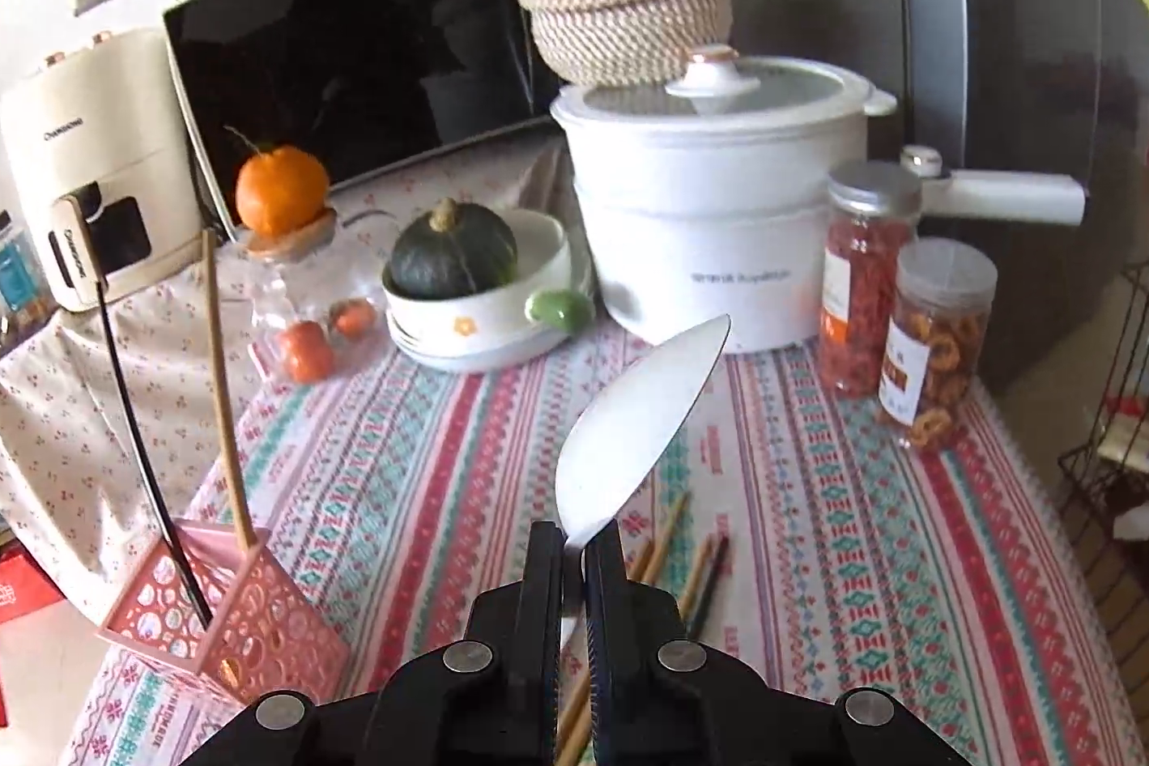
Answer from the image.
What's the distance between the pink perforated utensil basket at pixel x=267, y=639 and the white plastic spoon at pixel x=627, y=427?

21.5 centimeters

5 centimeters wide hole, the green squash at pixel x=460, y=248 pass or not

nope

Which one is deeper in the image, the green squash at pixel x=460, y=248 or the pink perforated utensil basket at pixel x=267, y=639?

the green squash

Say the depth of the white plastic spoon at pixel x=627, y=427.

11.6 centimeters

